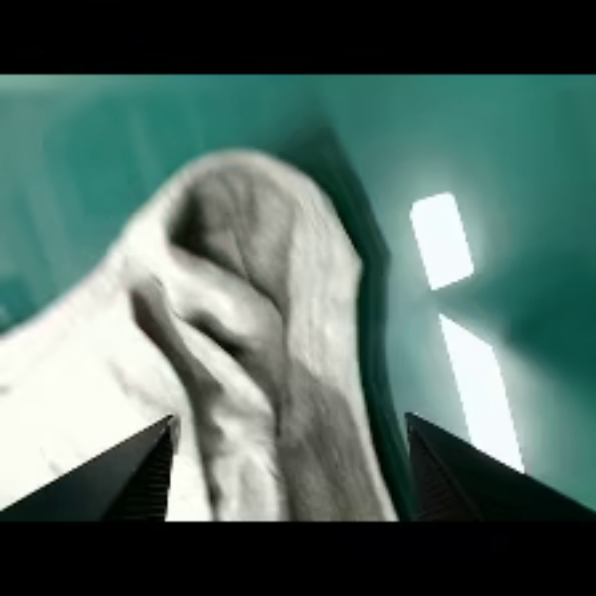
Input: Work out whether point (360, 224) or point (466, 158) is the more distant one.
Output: Point (360, 224)
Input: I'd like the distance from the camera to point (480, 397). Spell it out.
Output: Two hundred five millimetres
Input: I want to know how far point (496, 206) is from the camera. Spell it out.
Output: One hundred eighty-five millimetres
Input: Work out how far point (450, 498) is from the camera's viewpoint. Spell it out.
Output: One hundred thirty-four millimetres
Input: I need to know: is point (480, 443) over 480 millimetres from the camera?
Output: No
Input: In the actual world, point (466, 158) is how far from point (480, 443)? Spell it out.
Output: Ninety-four millimetres
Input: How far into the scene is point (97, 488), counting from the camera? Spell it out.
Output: One hundred twenty-three millimetres
